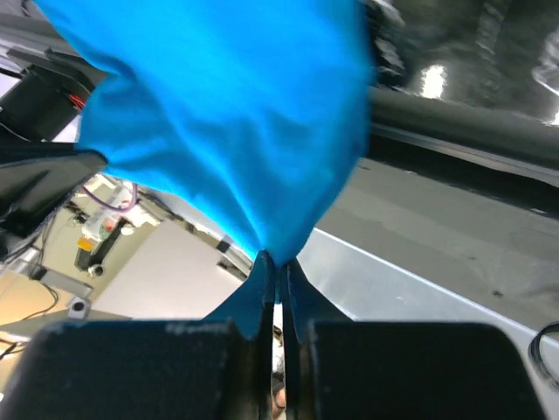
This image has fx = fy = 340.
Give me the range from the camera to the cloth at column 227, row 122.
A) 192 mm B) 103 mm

A

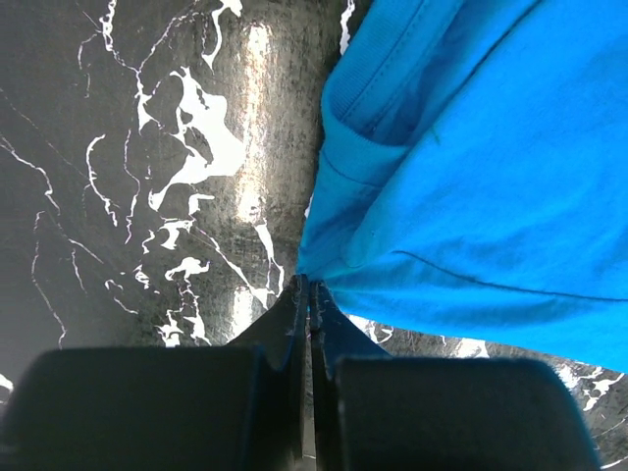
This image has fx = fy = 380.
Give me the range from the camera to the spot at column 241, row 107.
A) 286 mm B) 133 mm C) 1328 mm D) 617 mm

B

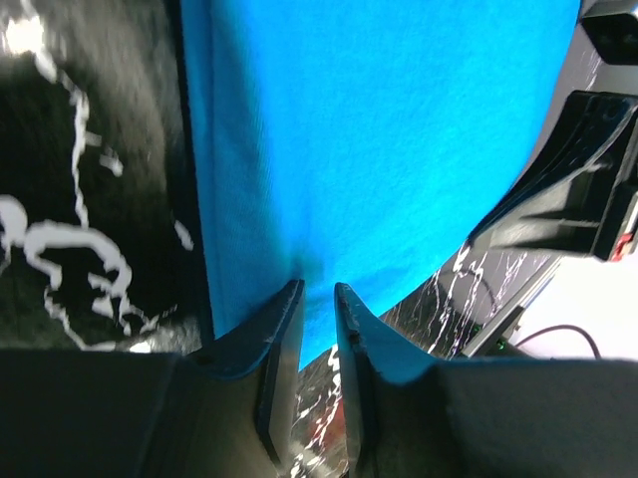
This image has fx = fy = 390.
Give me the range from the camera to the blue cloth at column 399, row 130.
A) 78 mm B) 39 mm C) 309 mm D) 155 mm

D

